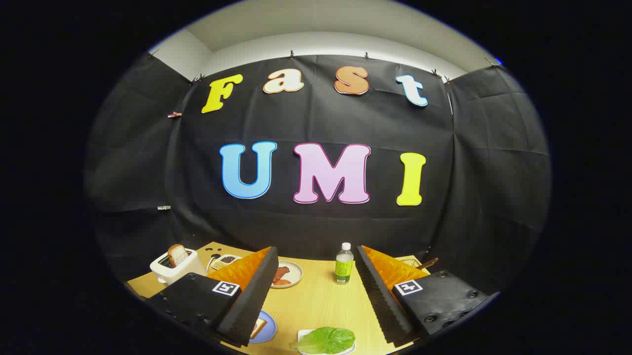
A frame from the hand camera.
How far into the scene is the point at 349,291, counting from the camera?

about 45.0 cm

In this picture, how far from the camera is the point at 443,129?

about 74.9 cm

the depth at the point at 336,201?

about 75.4 cm

